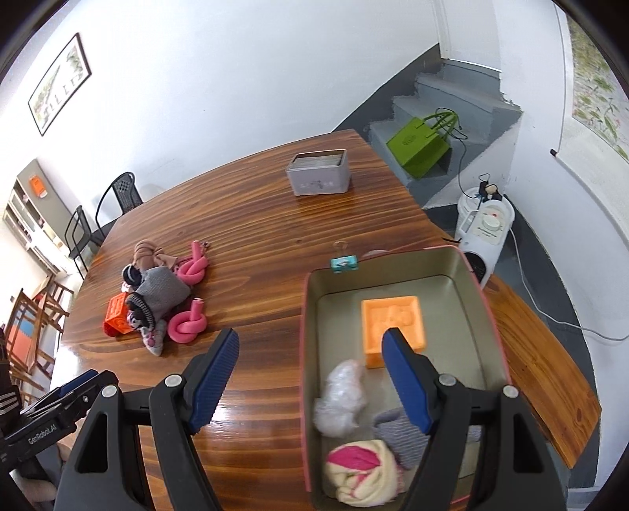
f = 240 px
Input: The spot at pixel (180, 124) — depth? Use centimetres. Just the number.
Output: 151.7
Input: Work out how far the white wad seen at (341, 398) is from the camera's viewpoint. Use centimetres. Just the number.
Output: 18.7
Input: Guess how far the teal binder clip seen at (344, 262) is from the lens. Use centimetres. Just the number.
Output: 25.1
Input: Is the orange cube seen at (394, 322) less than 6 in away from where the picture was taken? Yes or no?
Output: No
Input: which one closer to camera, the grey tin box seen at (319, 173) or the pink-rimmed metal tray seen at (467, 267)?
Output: pink-rimmed metal tray
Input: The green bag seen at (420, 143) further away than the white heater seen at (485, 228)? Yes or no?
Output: Yes
